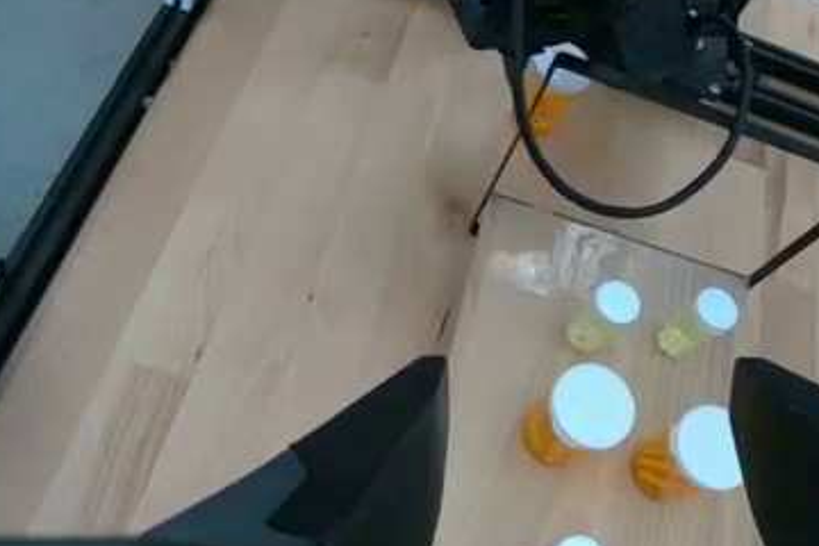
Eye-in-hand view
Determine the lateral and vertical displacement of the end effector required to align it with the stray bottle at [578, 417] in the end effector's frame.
Right: 0.022 metres, down: 0.144 metres.
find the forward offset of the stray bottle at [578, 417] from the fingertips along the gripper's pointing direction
0.230 metres.
